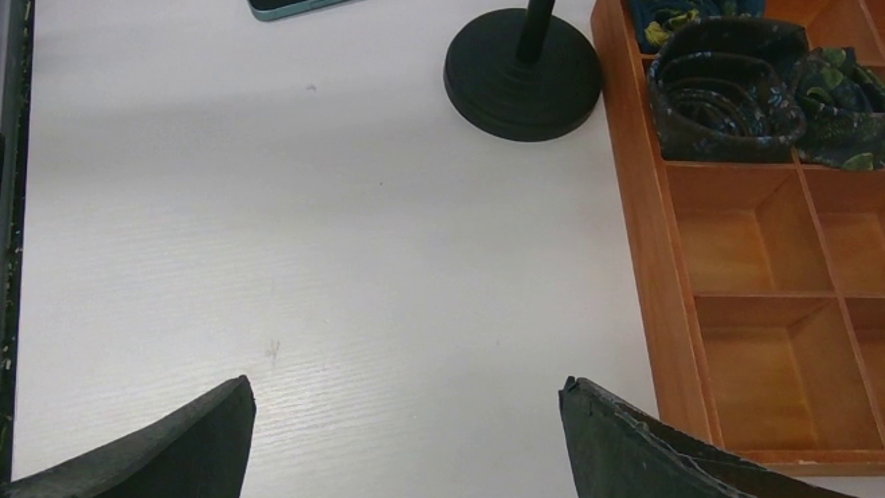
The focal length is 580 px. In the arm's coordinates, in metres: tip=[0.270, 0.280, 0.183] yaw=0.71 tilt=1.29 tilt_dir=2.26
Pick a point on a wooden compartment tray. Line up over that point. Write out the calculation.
Wooden compartment tray: at (809, 265)
Going straight down, the gripper lands at: (388, 484)
Error right in the image ≈ 0.239 m
Error up in the image ≈ 0.118 m
Image right, in the arm's axes = (cos(yaw), sin(yaw)) = (cos(0.71), sin(0.71)) = (0.758, 0.652)
Image up, in the arm's axes = (-sin(yaw), cos(yaw)) = (-0.652, 0.758)
Move = error right × image right + error up × image up = 0.239 × (0.758, 0.652) + 0.118 × (-0.652, 0.758) = (0.104, 0.245) m
Target = tip + move = (0.270, 0.280) + (0.104, 0.245) = (0.374, 0.525) m
Distance to move = √(0.104² + 0.245²) = 0.266 m
Lined up to begin with (within 0.02 m)? 0.266 ≥ 0.02, so no
